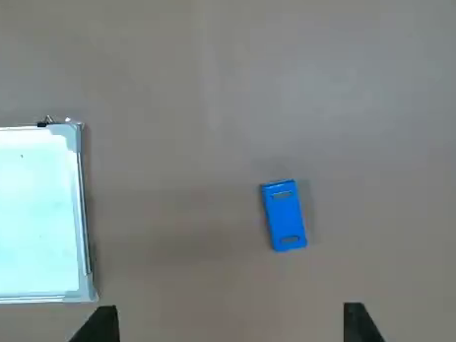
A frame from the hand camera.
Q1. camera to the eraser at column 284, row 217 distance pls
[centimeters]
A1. ~59.9 centimeters

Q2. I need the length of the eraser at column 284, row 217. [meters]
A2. ~0.110 meters

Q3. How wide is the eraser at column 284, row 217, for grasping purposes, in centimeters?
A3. ~5.6 centimeters

